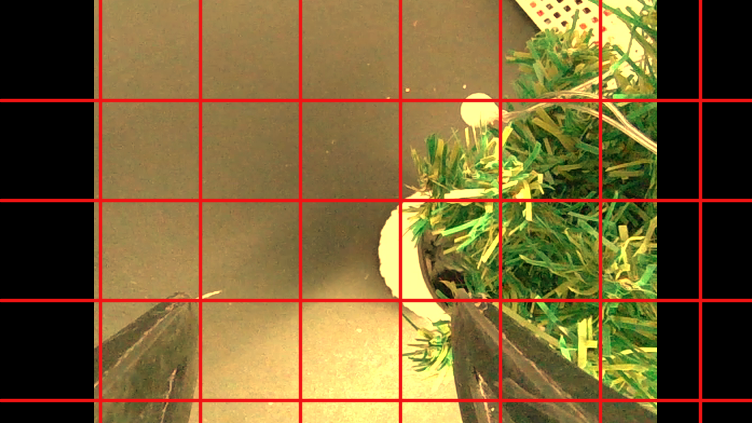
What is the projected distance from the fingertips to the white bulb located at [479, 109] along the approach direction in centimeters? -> 11.9 centimeters
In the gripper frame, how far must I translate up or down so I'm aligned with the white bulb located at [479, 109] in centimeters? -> 1.1 centimeters up
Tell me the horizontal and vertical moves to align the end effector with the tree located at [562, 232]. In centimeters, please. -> 6.6 centimeters right, then 0.3 centimeters up
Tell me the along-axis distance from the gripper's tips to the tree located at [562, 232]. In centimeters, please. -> 2.9 centimeters
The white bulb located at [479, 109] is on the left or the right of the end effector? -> right
